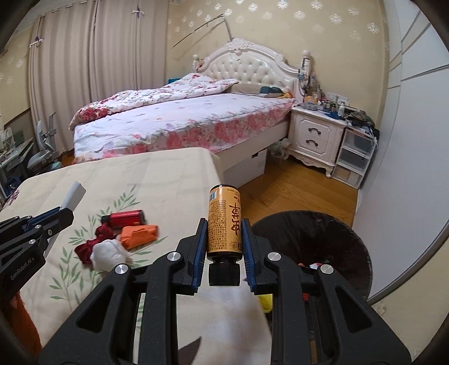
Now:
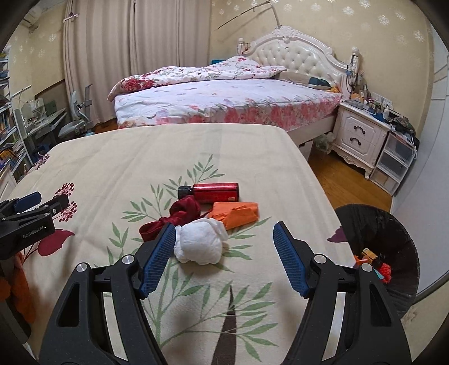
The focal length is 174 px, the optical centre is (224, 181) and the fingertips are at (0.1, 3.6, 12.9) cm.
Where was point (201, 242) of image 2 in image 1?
[105, 256]
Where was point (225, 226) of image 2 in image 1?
[125, 245]
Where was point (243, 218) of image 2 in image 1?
[142, 238]
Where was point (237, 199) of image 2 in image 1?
[142, 223]
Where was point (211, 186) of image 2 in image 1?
[122, 214]
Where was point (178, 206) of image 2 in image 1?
[98, 231]
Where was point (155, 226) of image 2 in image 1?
[83, 246]
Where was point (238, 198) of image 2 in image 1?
[143, 221]
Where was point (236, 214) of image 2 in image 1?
[136, 235]
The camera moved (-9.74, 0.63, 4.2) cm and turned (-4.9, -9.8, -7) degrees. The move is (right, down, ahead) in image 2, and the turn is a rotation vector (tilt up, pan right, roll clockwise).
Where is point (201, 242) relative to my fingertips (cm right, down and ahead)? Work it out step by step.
Same point in image 1: (105, 256)
Lens distortion: too large to triangulate
Depth by eye ≈ 13.2 cm
Right of the camera ≈ -1.9 cm
Down from the camera ≈ 4.9 cm
Offset = (right, down, depth) − fingertips = (-1.9, 4.9, 13.2) − (0.1, 3.6, 12.9) = (-2.0, 1.3, 0.3) cm
Would the fingertips close on that exact spot? maybe
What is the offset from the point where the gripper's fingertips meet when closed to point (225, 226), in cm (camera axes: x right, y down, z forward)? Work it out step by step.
Same point in image 1: (125, 245)
Lens distortion: too large to triangulate
Depth by eye ≈ 17.3 cm
Right of the camera ≈ 0.0 cm
Down from the camera ≈ 4.6 cm
Offset = (right, down, depth) − fingertips = (0.0, 4.6, 17.3) − (0.1, 3.6, 12.9) = (-0.1, 1.0, 4.4) cm
Would the fingertips close on that exact spot? no
